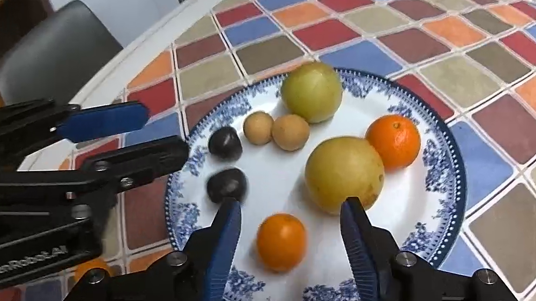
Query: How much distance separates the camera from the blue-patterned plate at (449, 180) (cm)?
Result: The depth is 17.1 cm.
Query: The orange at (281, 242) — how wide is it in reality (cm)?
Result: Close to 2.9 cm.
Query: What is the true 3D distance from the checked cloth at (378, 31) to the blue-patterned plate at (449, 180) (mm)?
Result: I'd say 225 mm.
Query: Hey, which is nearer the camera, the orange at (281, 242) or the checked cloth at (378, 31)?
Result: The orange is closer.
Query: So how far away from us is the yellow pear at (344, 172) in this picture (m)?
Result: The yellow pear at (344, 172) sits about 0.156 m away.
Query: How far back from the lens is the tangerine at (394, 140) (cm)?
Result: I'd say 17.9 cm.
